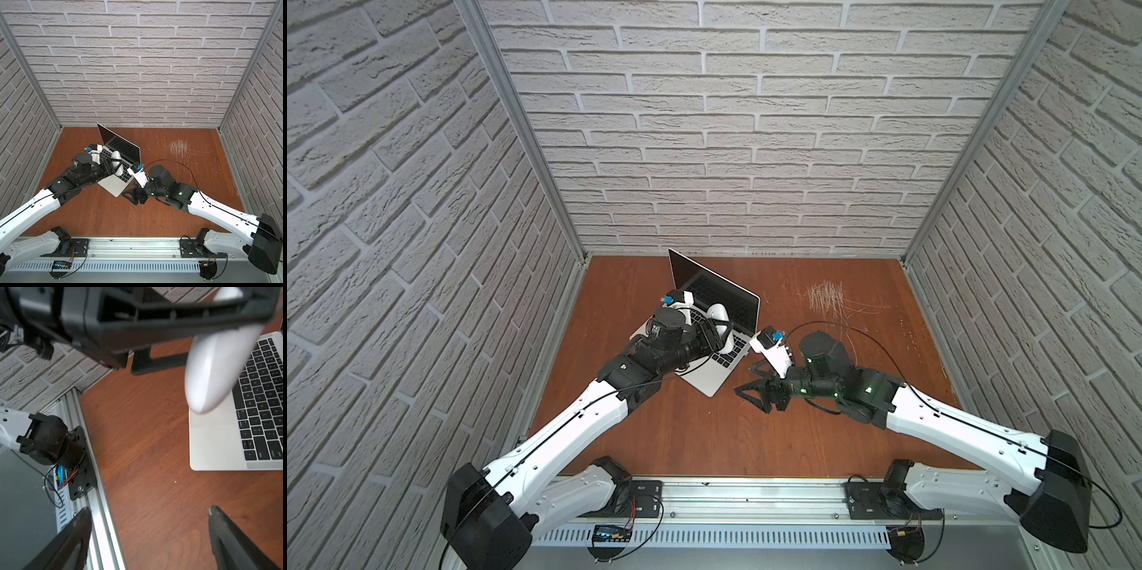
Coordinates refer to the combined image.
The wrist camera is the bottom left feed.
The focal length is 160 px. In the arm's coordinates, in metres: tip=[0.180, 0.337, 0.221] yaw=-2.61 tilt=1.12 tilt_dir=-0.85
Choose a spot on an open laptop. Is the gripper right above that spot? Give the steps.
Open laptop: pixel (214, 446)
Spot straight below the gripper: (199, 536)
Error right in the image ~ 0.052 m
Error up in the image ~ 0.135 m
Image right, in the arm's axes = (cos(yaw), sin(yaw)) = (cos(-2.61), sin(-2.61)) = (-0.862, -0.507)
Image up, in the arm's axes = (-sin(yaw), cos(yaw)) = (0.507, -0.862)
Move = error right * image right + error up * image up = 0.052 * (-0.862, -0.507) + 0.135 * (0.507, -0.862) = (0.024, -0.143) m
Target = tip + move = (0.180, 0.337) + (0.024, -0.143) = (0.204, 0.194) m
Distance to move = sqrt(0.024**2 + (-0.143)**2) = 0.145 m
Lined up (within 0.02 m)? 0.145 >= 0.02, so no
